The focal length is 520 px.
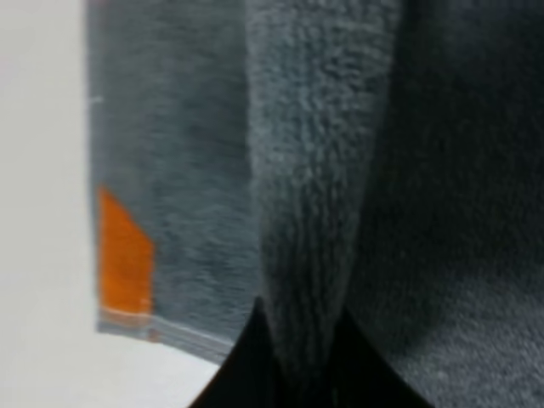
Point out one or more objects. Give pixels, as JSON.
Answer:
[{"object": "orange band", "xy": [126, 255]}]

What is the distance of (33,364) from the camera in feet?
0.623
